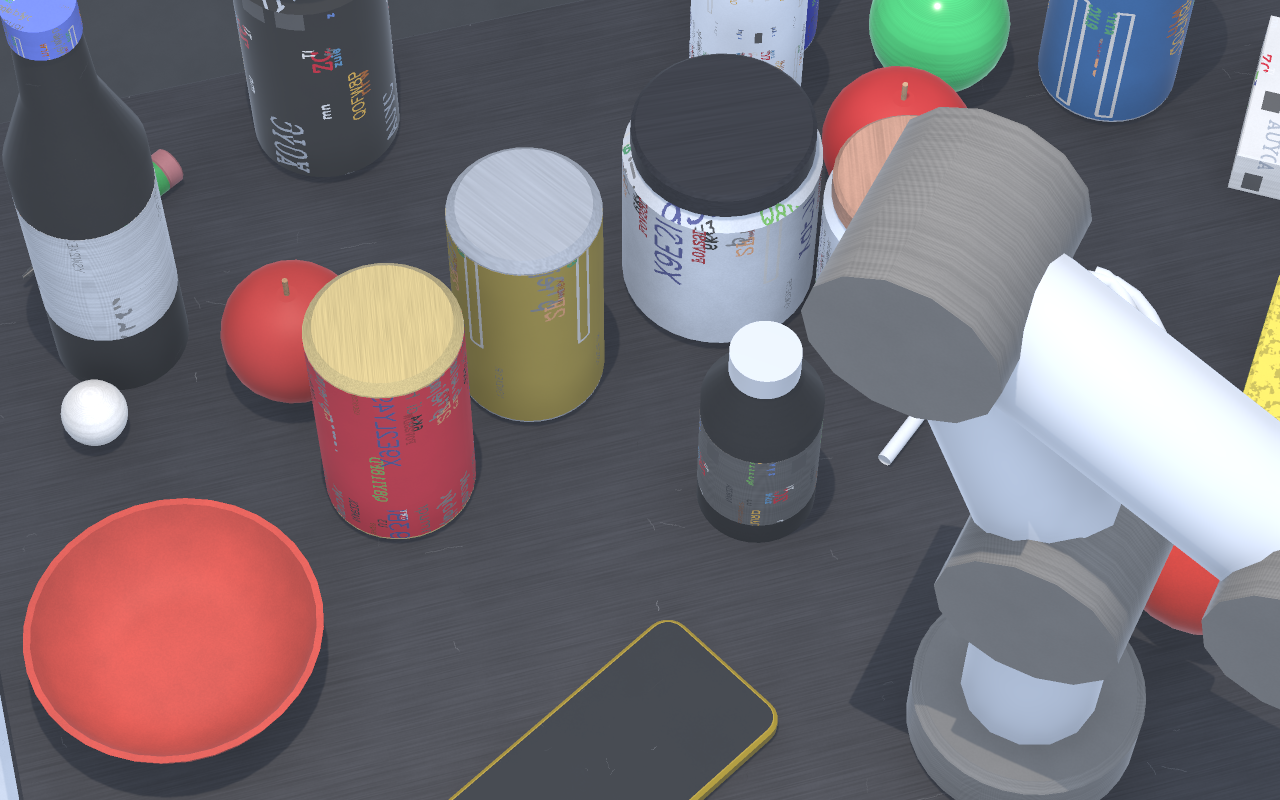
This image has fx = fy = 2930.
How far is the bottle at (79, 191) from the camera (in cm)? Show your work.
Physical size ≈ 5.9 cm
Endpoints: (15, 206), (155, 174)
Size in pixels = √((155 - 15)² + (206 - 174)²) = 144 px
Distance = focal length × physical size / size in pixels = 2930 × 5.9 / 144 = 120.0 cm
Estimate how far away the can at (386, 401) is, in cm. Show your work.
Physical size ≈ 6.4 cm
Endpoints: (314, 413), (468, 388)
Size in pixels = √((468 - 314)² + (413 - 388)²) = 156 px
Distance = focal length × physical size / size in pixels = 2930 × 6.4 / 156 = 120.2 cm
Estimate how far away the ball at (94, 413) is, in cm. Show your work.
Physical size ≈ 2.8 cm
Endpoints: (61, 413), (127, 413)
Size in pixels = 127 - 61 = 66 px
Distance = focal length × physical size / size in pixels = 2930 × 2.8 / 66 = 124.3 cm
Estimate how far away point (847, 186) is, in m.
1.252
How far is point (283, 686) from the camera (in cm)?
122.1
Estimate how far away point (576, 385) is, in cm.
129.4
